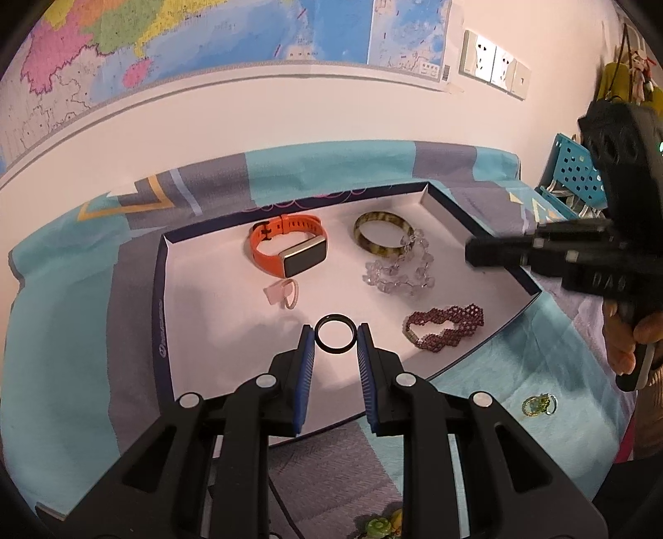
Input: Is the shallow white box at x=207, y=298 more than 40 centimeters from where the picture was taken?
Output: No.
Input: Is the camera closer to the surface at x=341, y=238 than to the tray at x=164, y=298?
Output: No.
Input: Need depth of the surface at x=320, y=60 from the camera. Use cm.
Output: Maybe 22.8 centimeters.
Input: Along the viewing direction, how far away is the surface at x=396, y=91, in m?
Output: It's 0.293 meters away.
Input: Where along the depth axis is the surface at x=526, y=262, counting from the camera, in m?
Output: Somewhere near 0.116 meters.
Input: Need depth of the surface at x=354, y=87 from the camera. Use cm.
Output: Roughly 27.0 centimeters.
